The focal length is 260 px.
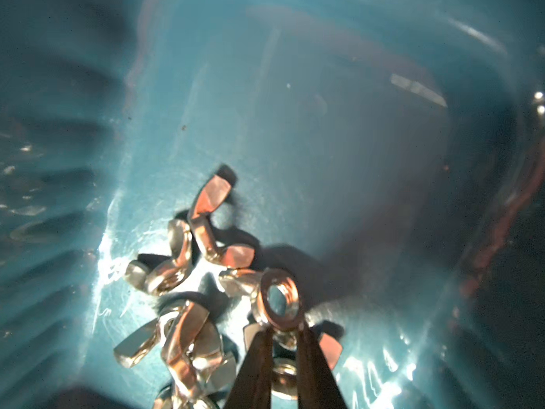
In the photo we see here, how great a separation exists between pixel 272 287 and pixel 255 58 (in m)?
0.076

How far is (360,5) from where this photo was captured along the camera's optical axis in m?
0.079

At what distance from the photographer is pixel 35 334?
0.327 feet

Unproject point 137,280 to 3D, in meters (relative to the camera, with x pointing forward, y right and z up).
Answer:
(0.103, -0.051, -0.027)

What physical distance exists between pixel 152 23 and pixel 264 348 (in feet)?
0.337

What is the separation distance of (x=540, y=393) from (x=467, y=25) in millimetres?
100

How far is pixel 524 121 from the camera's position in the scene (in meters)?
0.082

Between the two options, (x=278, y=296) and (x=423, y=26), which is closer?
(x=423, y=26)

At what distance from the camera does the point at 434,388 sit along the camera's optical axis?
100mm

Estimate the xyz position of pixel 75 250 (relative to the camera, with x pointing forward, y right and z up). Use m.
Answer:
(0.100, -0.072, -0.016)

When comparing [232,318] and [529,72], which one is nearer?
[529,72]

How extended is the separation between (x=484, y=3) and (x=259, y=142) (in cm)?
7.6

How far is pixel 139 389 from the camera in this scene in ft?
0.401

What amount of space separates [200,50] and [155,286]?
8.0 cm

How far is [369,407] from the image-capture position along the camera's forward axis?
0.116 metres

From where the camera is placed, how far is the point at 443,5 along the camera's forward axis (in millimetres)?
76

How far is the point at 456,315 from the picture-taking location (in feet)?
0.322

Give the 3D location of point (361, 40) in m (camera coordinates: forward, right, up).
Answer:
(0.081, 0.028, 0.048)

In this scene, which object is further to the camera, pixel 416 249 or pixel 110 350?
pixel 110 350

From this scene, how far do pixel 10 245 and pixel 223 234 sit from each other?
0.061 metres

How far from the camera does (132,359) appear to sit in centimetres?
10.2
